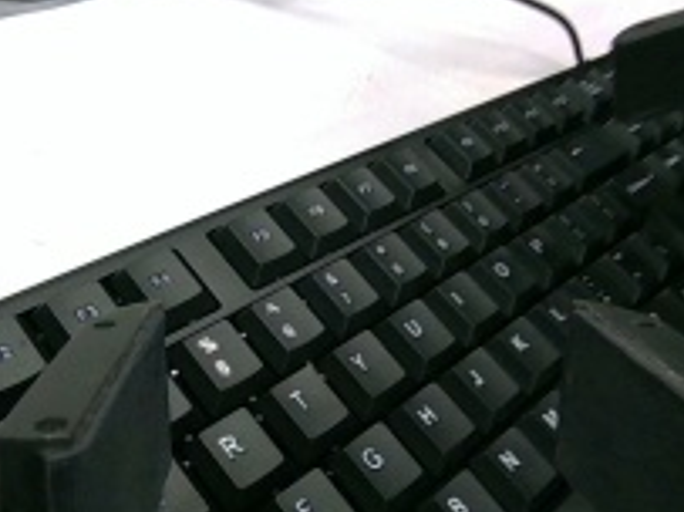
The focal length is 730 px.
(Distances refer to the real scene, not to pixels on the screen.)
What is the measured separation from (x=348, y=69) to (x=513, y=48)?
9.2 cm

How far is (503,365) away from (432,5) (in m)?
0.21

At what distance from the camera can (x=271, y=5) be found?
293 mm

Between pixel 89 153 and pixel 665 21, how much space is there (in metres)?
0.16

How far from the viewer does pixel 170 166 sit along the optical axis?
0.22 meters

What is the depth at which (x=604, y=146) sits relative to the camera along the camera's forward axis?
0.26 metres

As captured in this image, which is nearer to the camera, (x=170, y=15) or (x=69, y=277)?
(x=69, y=277)

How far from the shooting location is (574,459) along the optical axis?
0.327ft

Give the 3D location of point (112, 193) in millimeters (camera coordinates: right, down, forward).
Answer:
(-64, -17, 203)

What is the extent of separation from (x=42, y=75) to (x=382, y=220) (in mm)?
115

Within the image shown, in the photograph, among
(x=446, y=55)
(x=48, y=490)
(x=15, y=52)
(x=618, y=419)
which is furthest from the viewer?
(x=446, y=55)

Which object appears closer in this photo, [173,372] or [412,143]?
[173,372]

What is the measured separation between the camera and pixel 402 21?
31.8 centimetres

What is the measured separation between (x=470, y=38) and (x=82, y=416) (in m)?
0.29

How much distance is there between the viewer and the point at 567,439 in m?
0.10

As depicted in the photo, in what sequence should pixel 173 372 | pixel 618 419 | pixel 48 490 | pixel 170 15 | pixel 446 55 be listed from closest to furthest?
pixel 48 490
pixel 618 419
pixel 173 372
pixel 170 15
pixel 446 55

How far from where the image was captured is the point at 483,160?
0.23 meters

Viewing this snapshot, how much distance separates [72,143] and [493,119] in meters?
0.13

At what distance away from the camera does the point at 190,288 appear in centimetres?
16.2

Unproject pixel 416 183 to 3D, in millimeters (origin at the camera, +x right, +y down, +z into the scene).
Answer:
(21, -20, 212)

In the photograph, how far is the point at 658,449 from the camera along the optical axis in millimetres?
82

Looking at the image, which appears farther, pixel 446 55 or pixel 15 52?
pixel 446 55

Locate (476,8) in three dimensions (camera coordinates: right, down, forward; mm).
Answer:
(61, -113, 346)
